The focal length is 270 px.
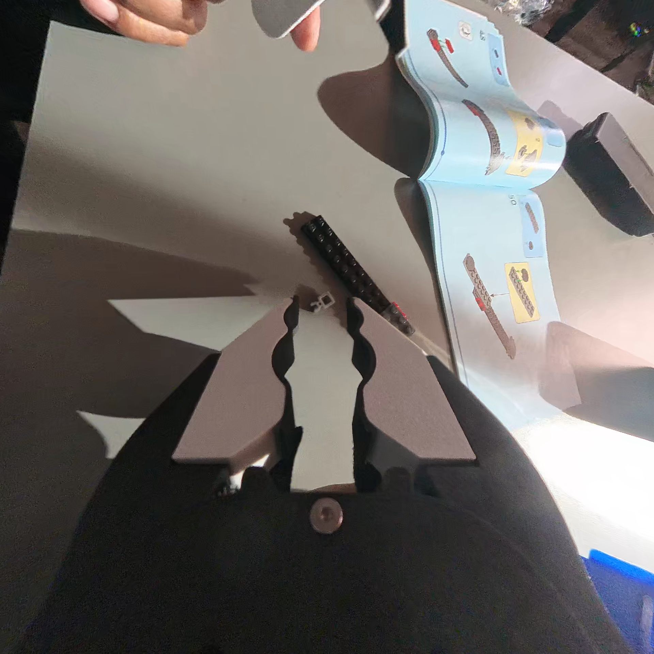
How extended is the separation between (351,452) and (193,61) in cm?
25.0

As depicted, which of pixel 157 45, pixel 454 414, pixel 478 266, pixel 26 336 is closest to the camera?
pixel 454 414

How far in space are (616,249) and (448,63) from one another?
0.257 meters

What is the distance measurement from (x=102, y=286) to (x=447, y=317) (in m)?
0.207

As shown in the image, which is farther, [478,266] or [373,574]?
[478,266]

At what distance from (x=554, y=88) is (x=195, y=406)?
455 millimetres

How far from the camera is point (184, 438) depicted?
67mm

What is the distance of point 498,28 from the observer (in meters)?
0.276

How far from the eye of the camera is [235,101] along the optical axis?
169 millimetres

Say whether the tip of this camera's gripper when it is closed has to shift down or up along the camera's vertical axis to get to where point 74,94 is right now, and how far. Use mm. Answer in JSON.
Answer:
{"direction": "up", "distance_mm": 103}

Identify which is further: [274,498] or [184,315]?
[184,315]

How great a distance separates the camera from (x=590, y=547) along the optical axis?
21.5 cm

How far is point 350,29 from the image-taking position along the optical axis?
0.209m

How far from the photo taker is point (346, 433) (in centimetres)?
16.2

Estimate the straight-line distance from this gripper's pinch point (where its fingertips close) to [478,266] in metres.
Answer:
0.141

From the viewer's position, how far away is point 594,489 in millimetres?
227

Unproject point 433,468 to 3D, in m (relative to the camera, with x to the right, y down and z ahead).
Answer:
(0.024, 0.032, 0.063)

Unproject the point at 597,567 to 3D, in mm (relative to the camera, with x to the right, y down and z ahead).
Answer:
(169, 150, 171)

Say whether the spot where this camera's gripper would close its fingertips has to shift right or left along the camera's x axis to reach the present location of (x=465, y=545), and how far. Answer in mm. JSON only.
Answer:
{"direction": "right", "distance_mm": 25}

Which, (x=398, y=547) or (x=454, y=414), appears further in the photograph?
(x=454, y=414)

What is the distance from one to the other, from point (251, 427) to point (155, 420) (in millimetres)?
25

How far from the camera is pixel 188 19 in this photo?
5.45 inches

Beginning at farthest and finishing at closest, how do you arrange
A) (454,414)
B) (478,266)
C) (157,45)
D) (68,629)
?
(478,266)
(157,45)
(454,414)
(68,629)

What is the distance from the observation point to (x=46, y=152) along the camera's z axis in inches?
5.17

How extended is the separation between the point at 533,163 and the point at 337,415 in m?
0.250

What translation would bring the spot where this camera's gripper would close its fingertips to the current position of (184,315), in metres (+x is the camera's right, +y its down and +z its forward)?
(-0.072, 0.009, -0.011)

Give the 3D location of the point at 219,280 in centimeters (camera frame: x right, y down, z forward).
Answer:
(-5.9, -2.6, 15.0)
